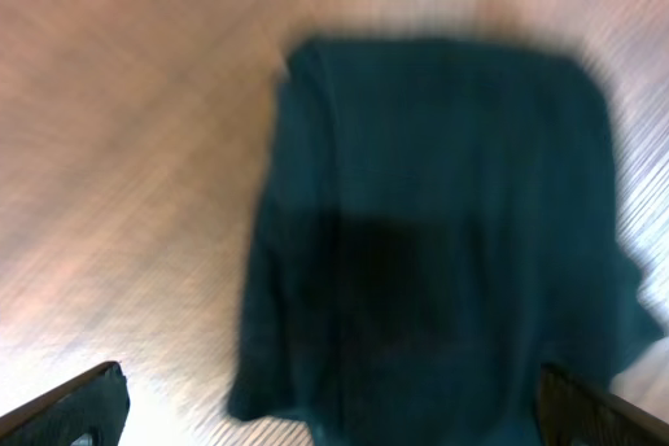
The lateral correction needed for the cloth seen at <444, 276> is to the right.
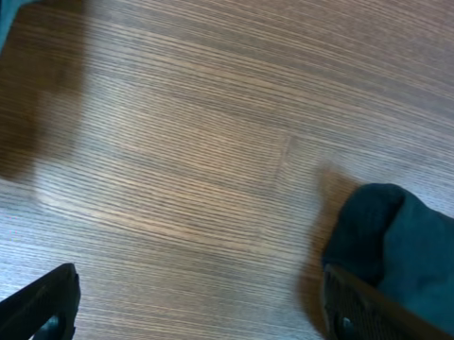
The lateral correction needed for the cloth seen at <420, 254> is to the right.
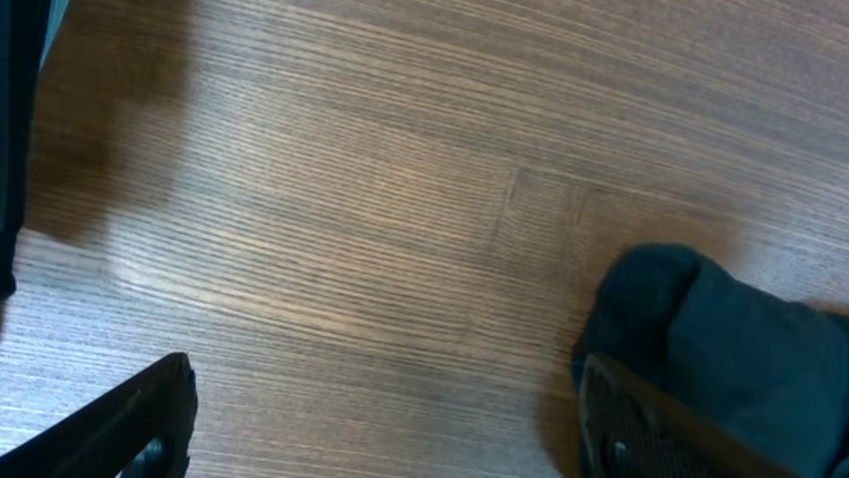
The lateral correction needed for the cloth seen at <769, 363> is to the right.
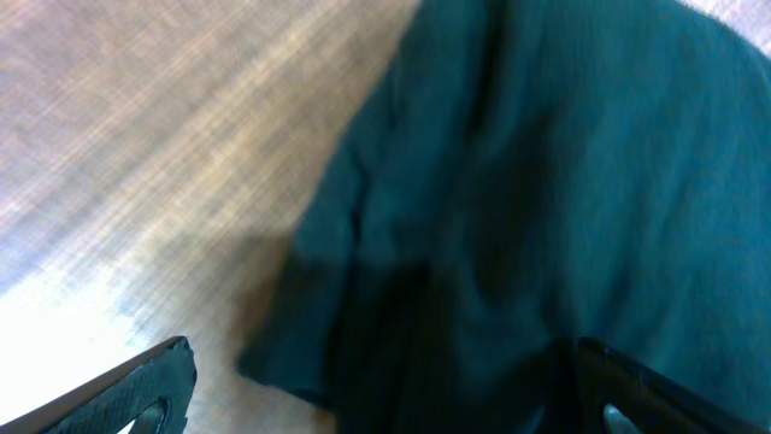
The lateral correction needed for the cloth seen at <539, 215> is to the right.
